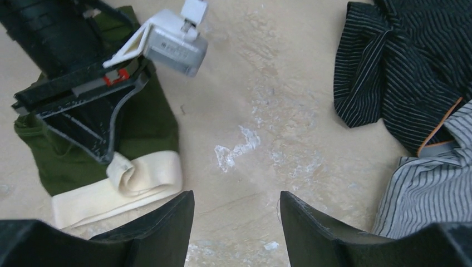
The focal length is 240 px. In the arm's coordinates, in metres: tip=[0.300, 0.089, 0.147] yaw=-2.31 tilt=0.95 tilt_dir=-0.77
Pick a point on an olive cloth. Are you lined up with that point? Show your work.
Olive cloth: pixel (91, 197)
Spot straight below the gripper: (232, 193)
Error right in the image ≈ -0.162 m
Error up in the image ≈ -0.004 m
Image right, in the arm's axes = (cos(yaw), sin(yaw)) = (cos(-2.31), sin(-2.31)) = (-0.674, -0.739)
Image up, in the arm's axes = (-sin(yaw), cos(yaw)) = (0.739, -0.674)
Move = error right · image right + error up · image up = -0.162 · (-0.674, -0.739) + (-0.004) · (0.739, -0.674) = (0.106, 0.122) m
Goal = tip + move = (0.300, 0.089) + (0.106, 0.122) = (0.406, 0.211) m
Length of the move = √(0.106² + 0.122²) = 0.162 m
Lined up (within 0.02 m)? 0.162 ≥ 0.02, so no
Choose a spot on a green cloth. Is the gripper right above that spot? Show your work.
Green cloth: pixel (69, 169)
Spot straight below the gripper: (232, 193)
Error right in the image ≈ -0.187 m
Error up in the image ≈ 0.027 m
Image right, in the arm's axes = (cos(yaw), sin(yaw)) = (cos(-2.31), sin(-2.31)) = (-0.674, -0.739)
Image up, in the arm's axes = (-sin(yaw), cos(yaw)) = (0.739, -0.674)
Move = error right · image right + error up · image up = -0.187 · (-0.674, -0.739) + 0.027 · (0.739, -0.674) = (0.146, 0.120) m
Goal = tip + move = (0.300, 0.089) + (0.146, 0.120) = (0.446, 0.209) m
Length of the move = √(0.146² + 0.120²) = 0.189 m
Lined up (within 0.02 m)? 0.189 ≥ 0.02, so no
